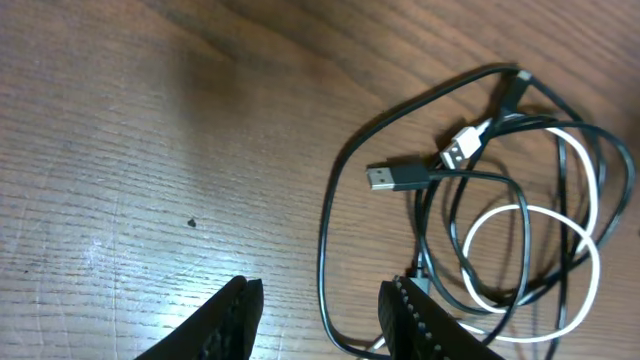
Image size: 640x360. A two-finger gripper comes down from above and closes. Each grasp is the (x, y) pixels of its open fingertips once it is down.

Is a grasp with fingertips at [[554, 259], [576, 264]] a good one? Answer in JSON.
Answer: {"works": true}

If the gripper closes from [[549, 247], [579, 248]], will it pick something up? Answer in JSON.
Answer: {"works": true}

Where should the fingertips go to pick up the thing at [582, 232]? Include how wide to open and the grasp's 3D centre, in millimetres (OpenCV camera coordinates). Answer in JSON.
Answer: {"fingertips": [[552, 272], [576, 264]], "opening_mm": 26, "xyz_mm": [185, 67, 246]}

